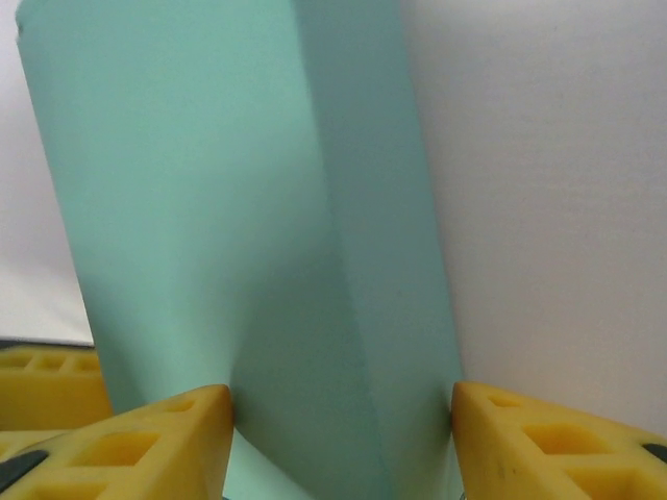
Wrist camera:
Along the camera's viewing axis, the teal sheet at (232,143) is 3.0 inches out.
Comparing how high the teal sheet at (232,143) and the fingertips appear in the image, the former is higher.
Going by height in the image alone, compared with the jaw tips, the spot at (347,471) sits lower.
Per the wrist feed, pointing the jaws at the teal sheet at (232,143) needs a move up.
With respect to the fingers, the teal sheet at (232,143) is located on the left.
